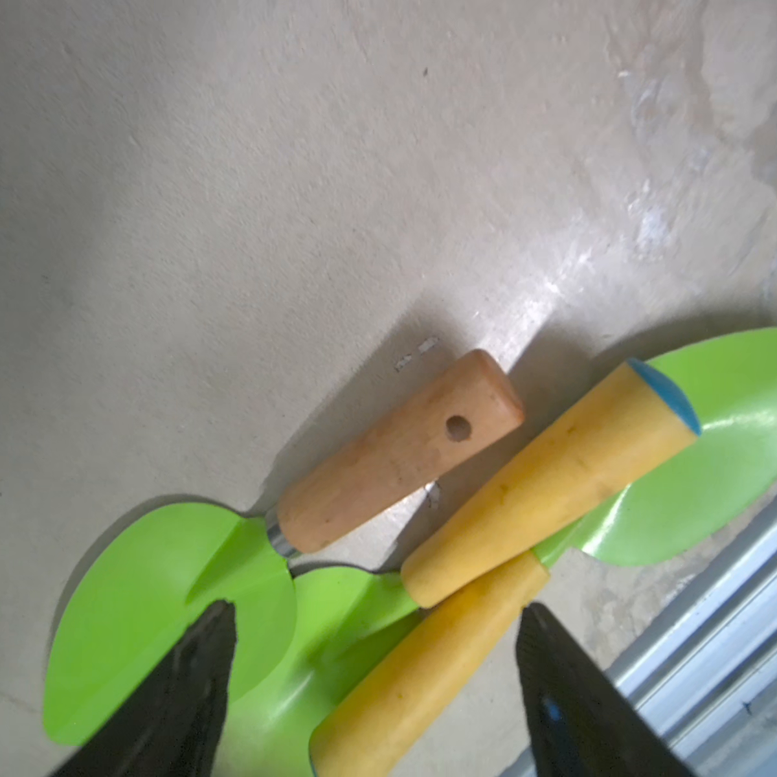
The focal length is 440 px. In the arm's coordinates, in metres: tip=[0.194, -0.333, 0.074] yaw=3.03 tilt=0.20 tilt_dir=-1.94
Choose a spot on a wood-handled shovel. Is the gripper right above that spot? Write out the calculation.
Wood-handled shovel: at (399, 458)
Going straight down, the gripper lands at: (378, 516)
Error right in the image ≈ 0.007 m
Error up in the image ≈ 0.020 m
Image right, in the arm's axes = (cos(yaw), sin(yaw)) = (cos(3.03), sin(3.03)) = (-0.994, 0.111)
Image up, in the arm's axes = (-sin(yaw), cos(yaw)) = (-0.111, -0.994)
Move = error right × image right + error up × image up = 0.007 × (-0.994, 0.111) + 0.020 × (-0.111, -0.994) = (-0.009, -0.019) m
Target = tip + move = (0.194, -0.333) + (-0.009, -0.019) = (0.185, -0.352) m
Length of the move = √((-0.009)² + (-0.019)²) = 0.021 m
Lined up (within 0.02 m)? 0.021 ≥ 0.02, so no
